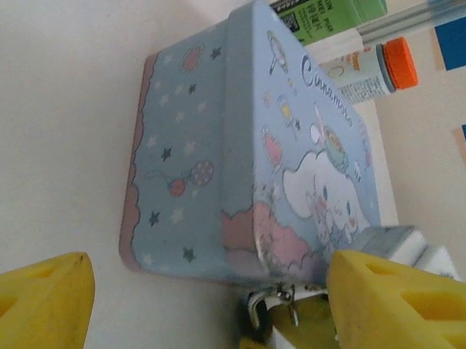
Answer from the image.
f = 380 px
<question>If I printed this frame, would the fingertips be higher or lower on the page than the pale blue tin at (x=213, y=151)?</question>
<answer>lower</answer>
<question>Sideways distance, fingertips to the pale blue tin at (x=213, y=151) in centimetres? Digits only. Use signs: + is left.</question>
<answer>-0.2</answer>
